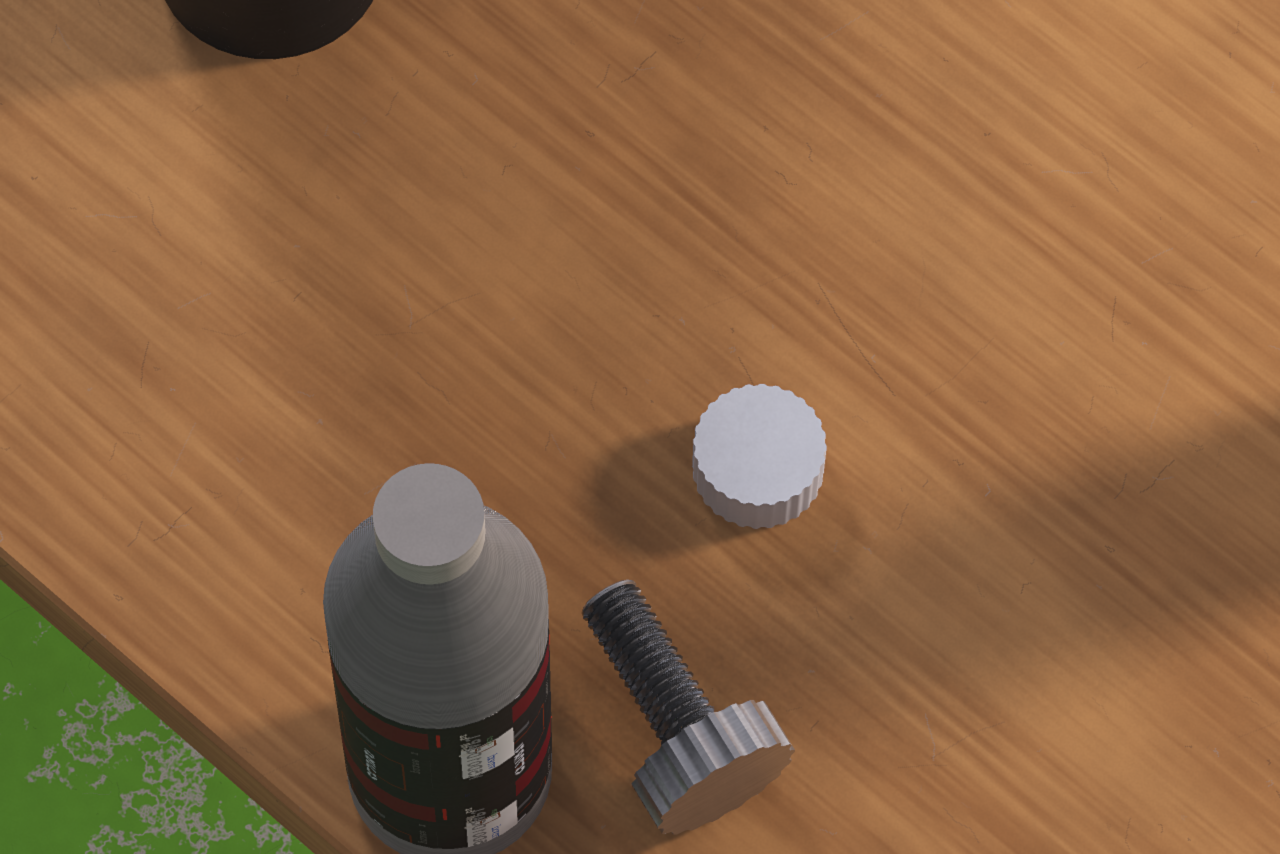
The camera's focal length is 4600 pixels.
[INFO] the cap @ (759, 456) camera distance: 1.4 metres
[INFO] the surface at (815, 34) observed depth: 1.5 metres
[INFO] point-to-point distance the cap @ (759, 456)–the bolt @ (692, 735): 0.1 metres
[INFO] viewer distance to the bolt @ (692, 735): 1.4 metres
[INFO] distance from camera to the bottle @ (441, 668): 1.3 metres
